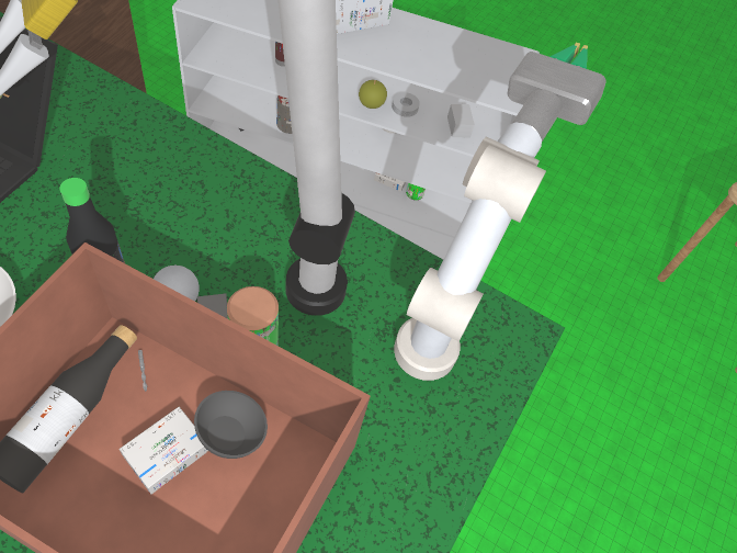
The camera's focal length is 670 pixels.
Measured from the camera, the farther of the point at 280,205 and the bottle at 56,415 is the point at 280,205.
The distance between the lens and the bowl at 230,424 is 87.2 cm.
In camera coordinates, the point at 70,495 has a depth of 81.4 cm.
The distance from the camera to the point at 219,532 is 81.2 cm.
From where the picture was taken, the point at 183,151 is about 114.8 cm away.
